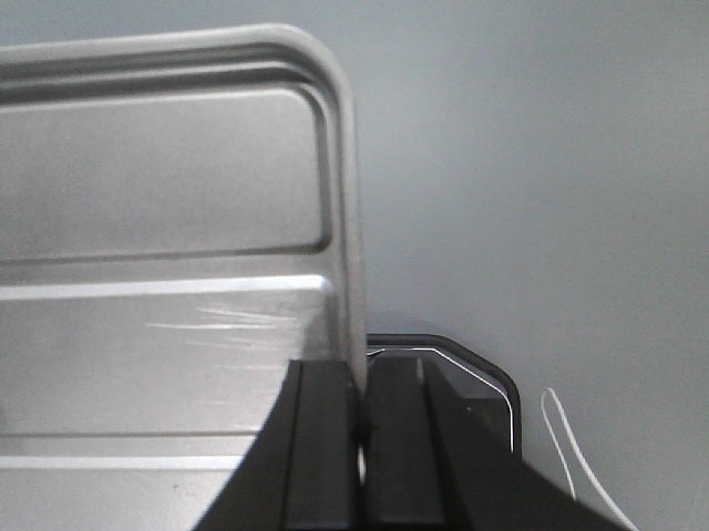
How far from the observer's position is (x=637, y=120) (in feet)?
3.271

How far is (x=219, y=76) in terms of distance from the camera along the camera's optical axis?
0.134 meters

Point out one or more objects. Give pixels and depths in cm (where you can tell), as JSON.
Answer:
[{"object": "tray", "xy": [167, 242], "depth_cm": 14.4}, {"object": "thin white cable", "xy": [573, 444]}]

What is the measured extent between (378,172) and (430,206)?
11.4 cm

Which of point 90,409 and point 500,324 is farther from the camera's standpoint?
point 500,324

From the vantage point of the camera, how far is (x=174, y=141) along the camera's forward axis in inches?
5.57

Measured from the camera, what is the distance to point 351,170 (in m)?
0.126

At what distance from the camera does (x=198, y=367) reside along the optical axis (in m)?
0.145

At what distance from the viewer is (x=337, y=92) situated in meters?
0.124

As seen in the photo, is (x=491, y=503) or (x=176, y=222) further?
(x=176, y=222)

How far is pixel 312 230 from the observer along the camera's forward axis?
0.454 feet

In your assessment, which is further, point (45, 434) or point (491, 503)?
point (45, 434)

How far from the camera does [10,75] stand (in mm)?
130

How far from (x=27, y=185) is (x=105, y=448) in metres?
0.074

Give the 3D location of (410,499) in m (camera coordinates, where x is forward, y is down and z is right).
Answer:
(0.087, 0.040, 0.009)

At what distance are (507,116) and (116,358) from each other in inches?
37.43

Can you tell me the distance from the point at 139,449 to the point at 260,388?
0.039 meters

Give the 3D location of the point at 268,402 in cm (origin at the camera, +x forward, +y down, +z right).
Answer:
(14.3, 4.0, -2.2)
